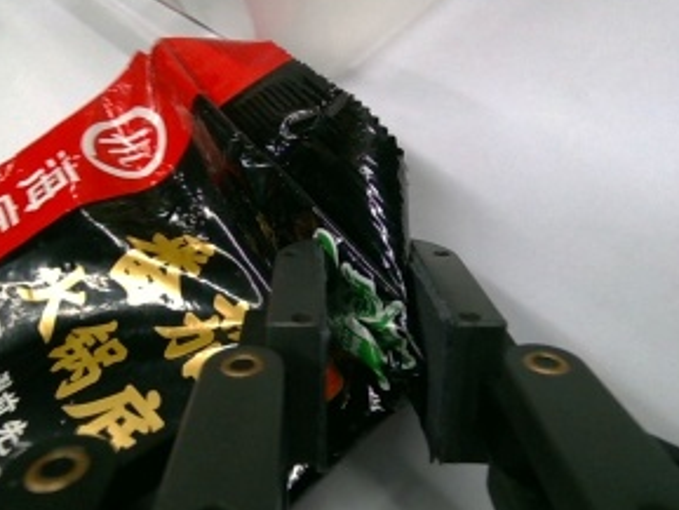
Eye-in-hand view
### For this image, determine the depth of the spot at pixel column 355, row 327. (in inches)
I'd say 3.4 inches.

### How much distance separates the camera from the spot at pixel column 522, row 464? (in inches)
Somewhere near 2.6 inches.

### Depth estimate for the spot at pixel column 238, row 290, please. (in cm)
9.6 centimetres or so.

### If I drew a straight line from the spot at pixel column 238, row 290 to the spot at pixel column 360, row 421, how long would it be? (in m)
~0.032 metres

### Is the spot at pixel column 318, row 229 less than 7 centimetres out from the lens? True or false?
false

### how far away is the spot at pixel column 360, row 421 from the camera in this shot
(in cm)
The spot at pixel column 360, row 421 sits about 8.7 centimetres away.

